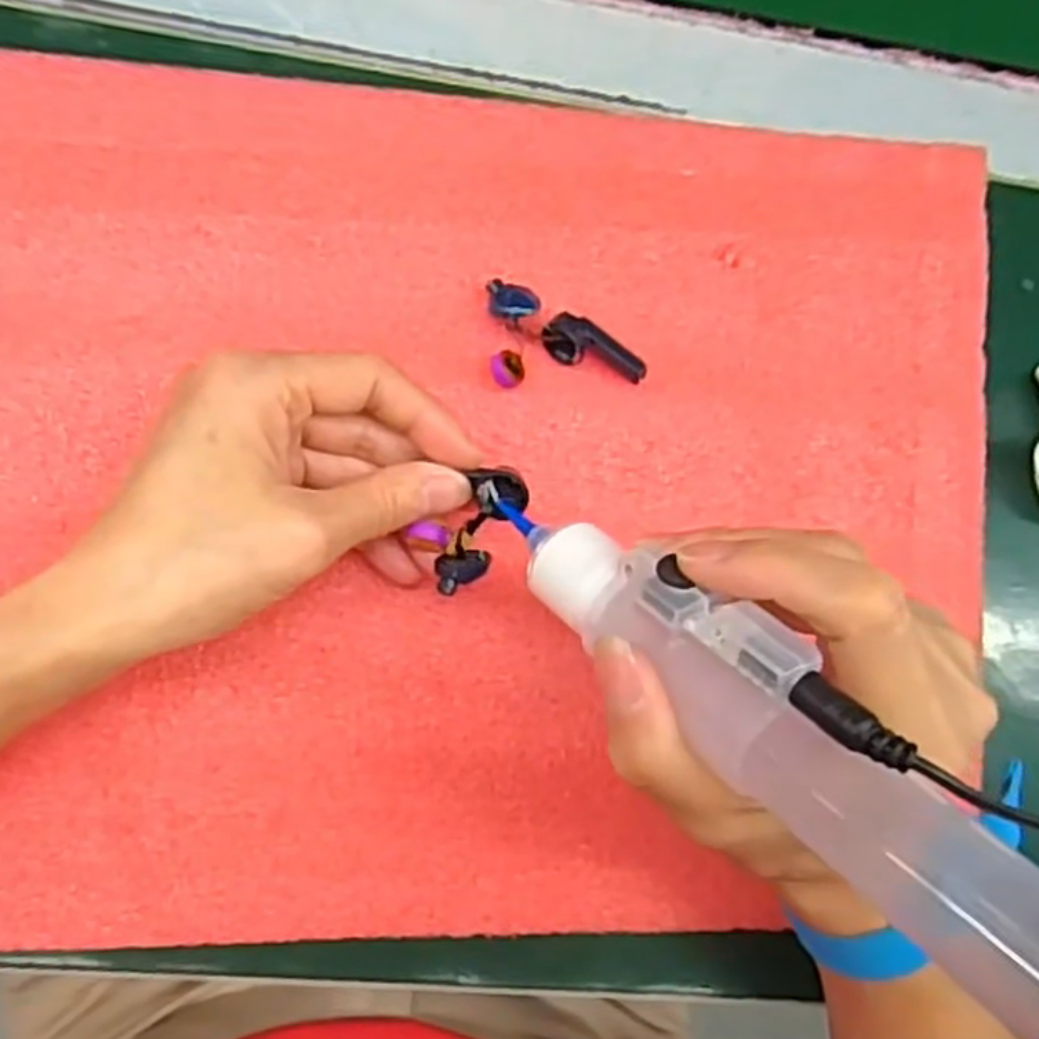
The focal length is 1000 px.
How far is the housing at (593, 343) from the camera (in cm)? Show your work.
Edges: (539, 335), (646, 365)
Actual size ≈ 3.6 cm
Apparent size = √((646 − 539)² + (365 − 335)²) = 111 px
Depth = focal length × actual size / apparent size = 1000 × 3.6 / 111 = 32.4 cm
